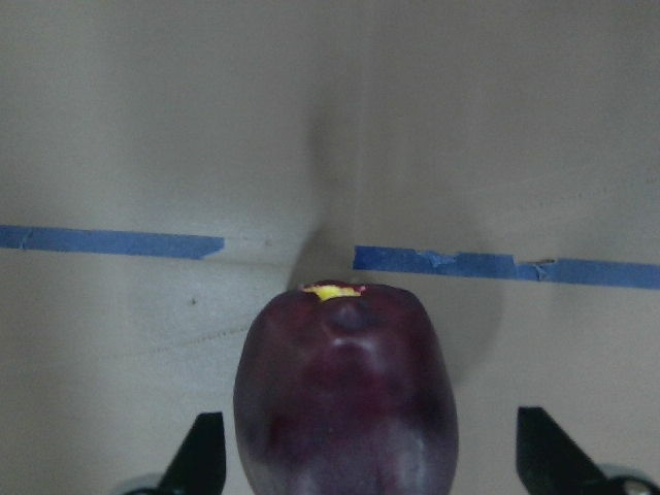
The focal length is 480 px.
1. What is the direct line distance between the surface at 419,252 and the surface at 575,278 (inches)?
2.3 in.
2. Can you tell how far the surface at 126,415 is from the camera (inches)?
8.7 in.
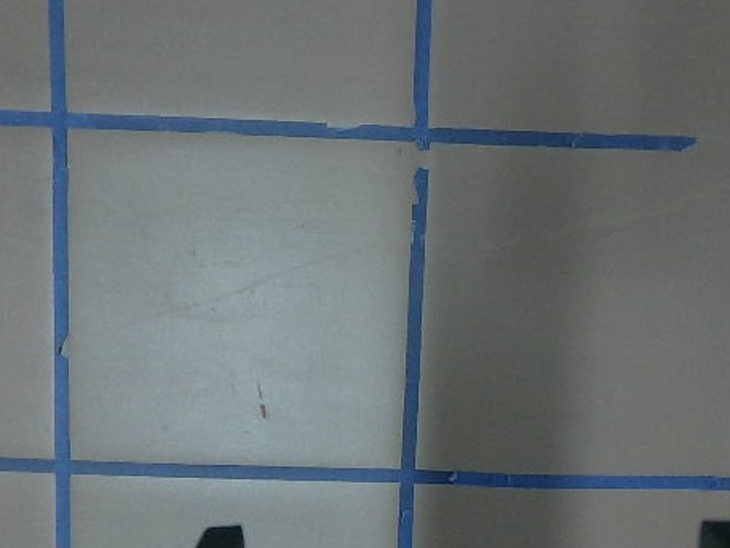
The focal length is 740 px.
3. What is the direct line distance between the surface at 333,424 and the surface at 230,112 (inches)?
8.7 in.
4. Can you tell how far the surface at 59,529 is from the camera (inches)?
21.0 in.
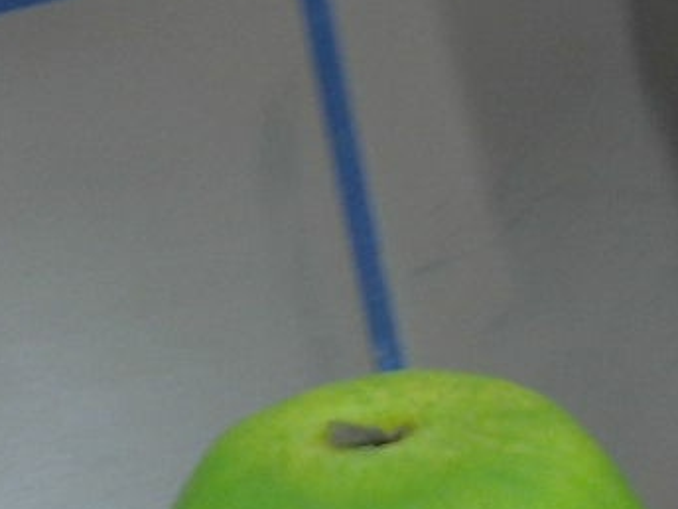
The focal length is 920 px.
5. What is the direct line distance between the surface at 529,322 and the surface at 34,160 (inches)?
6.8 in.
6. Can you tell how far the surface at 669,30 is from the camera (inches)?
11.6 in.
